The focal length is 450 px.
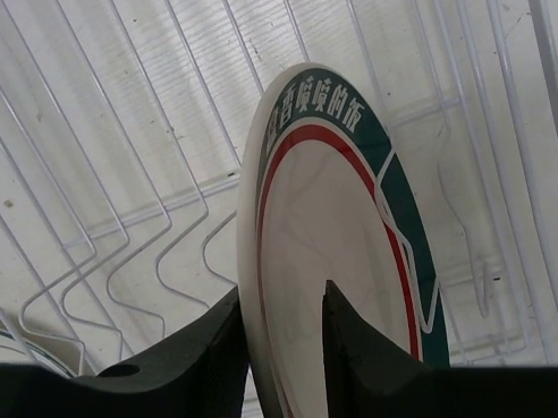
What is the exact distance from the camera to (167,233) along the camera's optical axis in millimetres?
323

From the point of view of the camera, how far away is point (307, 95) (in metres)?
0.188

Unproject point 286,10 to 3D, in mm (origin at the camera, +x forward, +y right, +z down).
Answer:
(263, 5, -114)

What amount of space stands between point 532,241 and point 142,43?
277 millimetres

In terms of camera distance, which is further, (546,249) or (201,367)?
(546,249)

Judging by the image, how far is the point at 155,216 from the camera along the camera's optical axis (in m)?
0.320

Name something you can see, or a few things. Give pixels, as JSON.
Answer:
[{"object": "white wire dish rack", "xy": [113, 188]}, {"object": "thin red ring", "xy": [335, 211]}]

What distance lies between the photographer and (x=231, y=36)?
0.896 feet

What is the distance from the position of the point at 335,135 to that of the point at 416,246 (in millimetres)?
101

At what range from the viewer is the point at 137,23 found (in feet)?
0.919

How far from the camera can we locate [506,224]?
27.8 centimetres

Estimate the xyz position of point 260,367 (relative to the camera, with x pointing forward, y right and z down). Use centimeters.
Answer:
(11.3, -0.5, 4.1)

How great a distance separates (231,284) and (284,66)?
0.513ft

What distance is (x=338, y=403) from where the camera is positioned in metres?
0.087

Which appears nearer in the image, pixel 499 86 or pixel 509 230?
pixel 499 86

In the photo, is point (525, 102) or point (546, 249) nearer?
point (525, 102)

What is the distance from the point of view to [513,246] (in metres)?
0.282

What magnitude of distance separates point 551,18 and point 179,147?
23.1 centimetres
